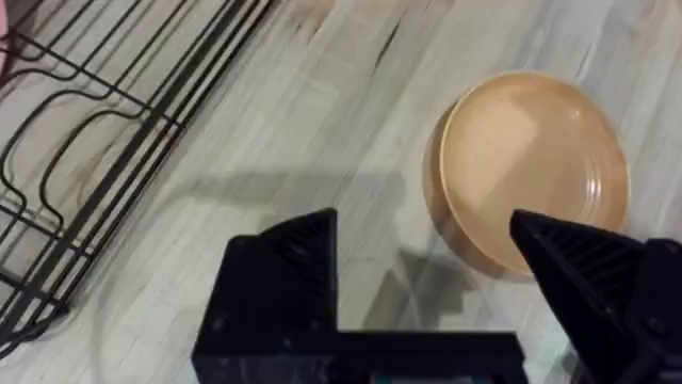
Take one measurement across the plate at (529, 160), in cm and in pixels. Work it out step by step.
Physical size ≈ 18.7 cm
Edges: (432, 220), (611, 123)
Size in the image = √((611 − 432)² + (220 − 123)²) = 204 px
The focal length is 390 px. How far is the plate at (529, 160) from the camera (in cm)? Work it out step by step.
Depth = focal length × physical size ÷ size in the image = 390 × 18.7 ÷ 204 = 35.8 cm
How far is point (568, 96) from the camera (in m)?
0.352
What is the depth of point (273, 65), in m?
0.331
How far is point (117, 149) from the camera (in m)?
0.297
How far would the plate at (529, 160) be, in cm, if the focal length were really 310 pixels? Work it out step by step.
Depth = focal length × physical size ÷ size in the image = 310 × 18.7 ÷ 204 = 28.4 cm
